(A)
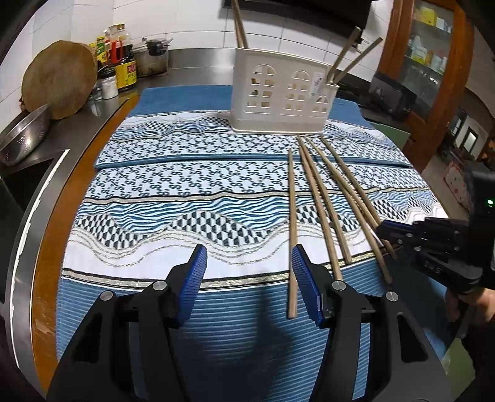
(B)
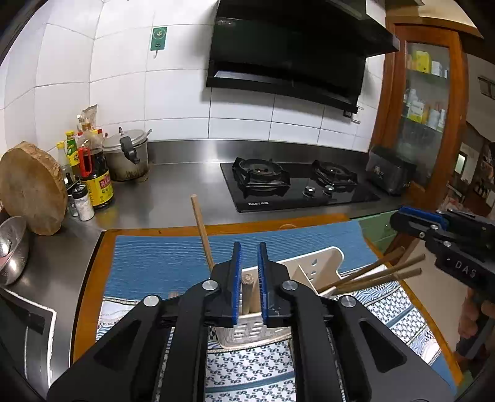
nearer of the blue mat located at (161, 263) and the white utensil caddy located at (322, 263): white utensil caddy
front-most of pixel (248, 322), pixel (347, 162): pixel (248, 322)
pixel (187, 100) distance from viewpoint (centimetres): 79
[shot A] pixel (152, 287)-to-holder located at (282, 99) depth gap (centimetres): 21
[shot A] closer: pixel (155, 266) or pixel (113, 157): pixel (155, 266)
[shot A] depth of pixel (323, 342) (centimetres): 12
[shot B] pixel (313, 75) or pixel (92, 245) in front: pixel (92, 245)
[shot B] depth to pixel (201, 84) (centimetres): 76
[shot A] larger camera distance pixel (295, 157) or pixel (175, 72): pixel (175, 72)
